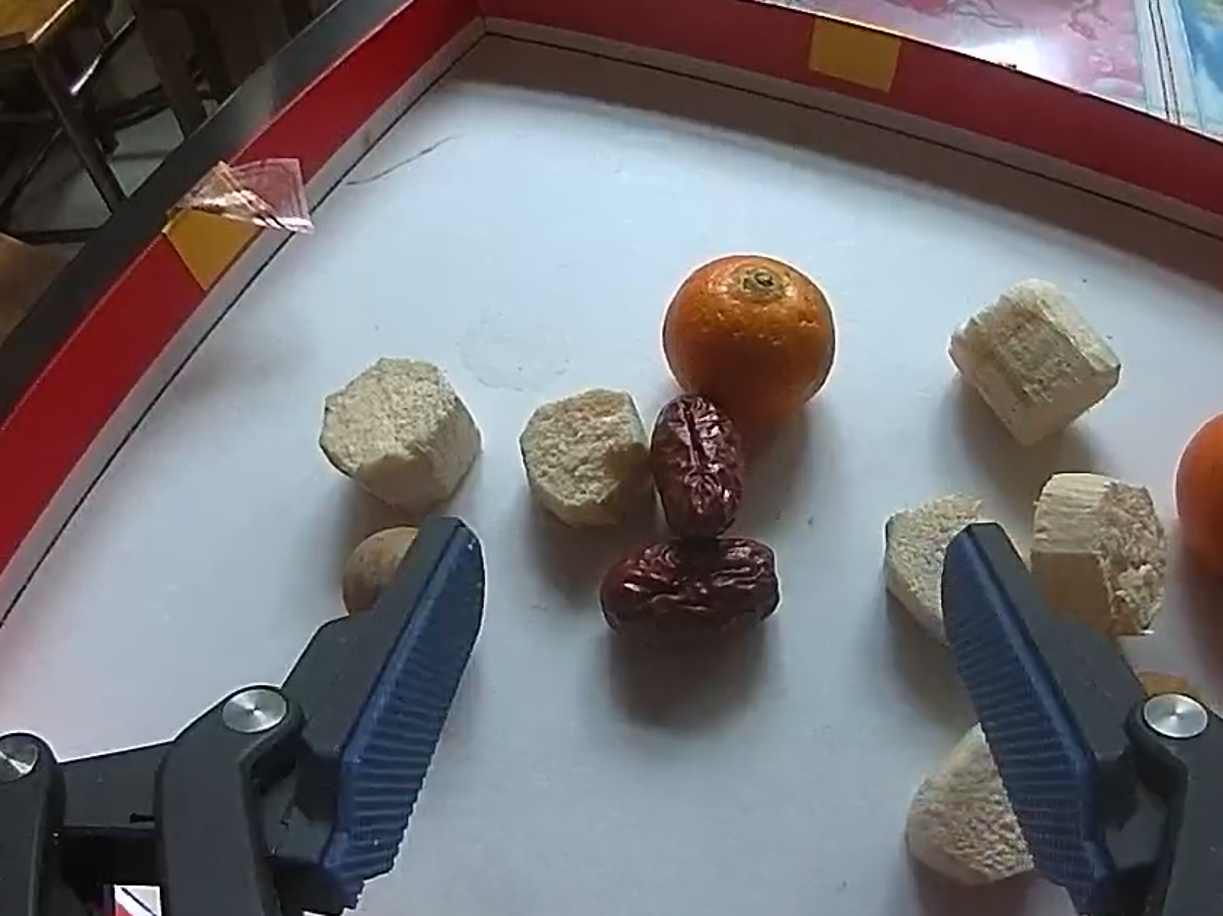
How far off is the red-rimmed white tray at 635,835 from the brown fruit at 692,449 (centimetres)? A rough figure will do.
Estimated: 7 centimeters.
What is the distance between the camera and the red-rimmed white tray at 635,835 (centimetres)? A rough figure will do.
I'd estimate 13 centimeters.
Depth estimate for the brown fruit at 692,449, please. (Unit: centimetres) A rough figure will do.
Estimated at 15 centimeters.
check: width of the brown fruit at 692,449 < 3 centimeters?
Yes
